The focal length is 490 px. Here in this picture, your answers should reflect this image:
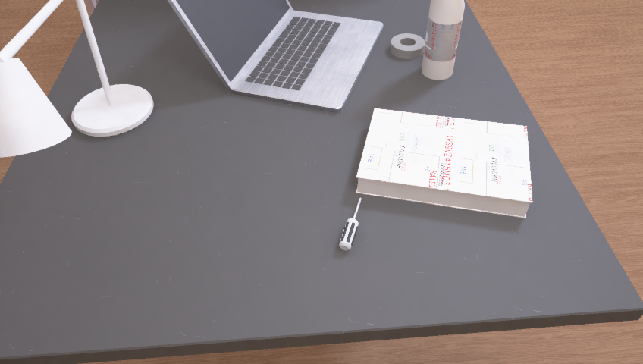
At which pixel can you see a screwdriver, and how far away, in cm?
(349, 231), 67.9 cm

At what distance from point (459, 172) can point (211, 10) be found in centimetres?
53.9

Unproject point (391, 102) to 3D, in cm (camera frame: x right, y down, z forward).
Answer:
(12.9, -14.5, 90.7)

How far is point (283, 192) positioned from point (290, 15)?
54.0 cm

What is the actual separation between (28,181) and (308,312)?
20.27 inches

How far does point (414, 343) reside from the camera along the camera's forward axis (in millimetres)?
1349

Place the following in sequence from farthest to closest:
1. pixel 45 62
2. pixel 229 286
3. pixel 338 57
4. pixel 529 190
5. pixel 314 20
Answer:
pixel 45 62
pixel 314 20
pixel 338 57
pixel 529 190
pixel 229 286

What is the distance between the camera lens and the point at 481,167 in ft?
2.411

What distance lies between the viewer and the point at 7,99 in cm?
51.9

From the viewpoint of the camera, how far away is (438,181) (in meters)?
0.717

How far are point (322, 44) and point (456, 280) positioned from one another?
1.954ft

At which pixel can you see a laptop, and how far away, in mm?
(280,49), 1023 mm

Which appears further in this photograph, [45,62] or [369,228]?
[45,62]

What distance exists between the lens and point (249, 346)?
60.6 centimetres

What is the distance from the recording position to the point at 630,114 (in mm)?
1995

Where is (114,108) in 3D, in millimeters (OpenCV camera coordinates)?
(-372, -132, 892)

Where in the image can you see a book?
(447,162)

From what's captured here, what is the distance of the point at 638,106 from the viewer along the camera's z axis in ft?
6.660

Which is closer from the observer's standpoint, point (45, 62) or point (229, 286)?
point (229, 286)

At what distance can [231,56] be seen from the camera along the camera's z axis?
0.945 meters
